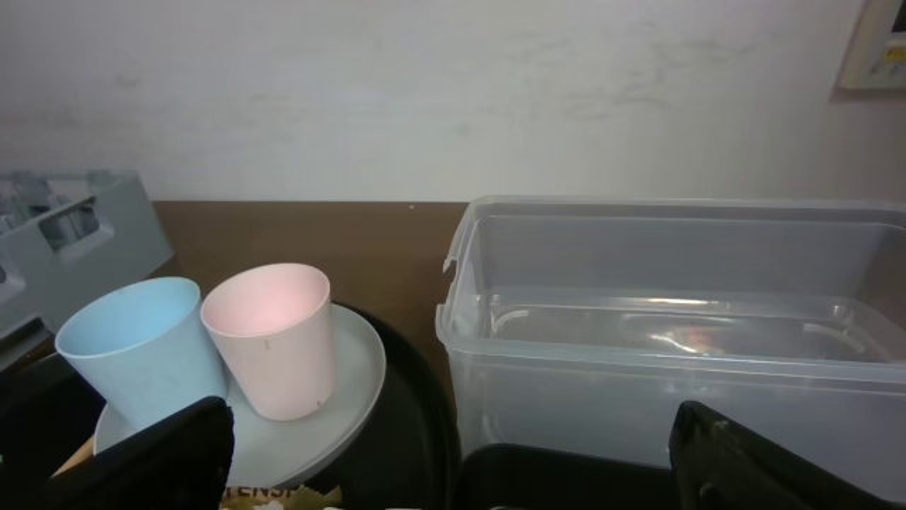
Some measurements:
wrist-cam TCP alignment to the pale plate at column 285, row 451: left by 10.3 centimetres, down by 16.0 centimetres
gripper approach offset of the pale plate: 13.7 centimetres
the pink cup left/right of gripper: left
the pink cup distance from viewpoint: 28.7 centimetres
